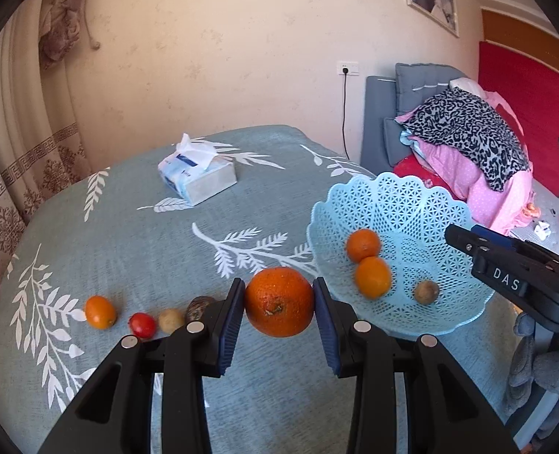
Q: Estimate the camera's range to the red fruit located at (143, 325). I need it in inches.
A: Close to 6.8 in.
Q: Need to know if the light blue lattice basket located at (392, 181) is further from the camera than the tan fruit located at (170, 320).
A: yes
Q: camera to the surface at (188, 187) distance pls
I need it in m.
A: Somewhere near 0.312 m.
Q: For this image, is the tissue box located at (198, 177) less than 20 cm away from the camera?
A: no
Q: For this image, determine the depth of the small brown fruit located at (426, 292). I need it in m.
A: Looks like 0.183 m.
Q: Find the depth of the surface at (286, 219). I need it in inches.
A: It's 12.2 in away.
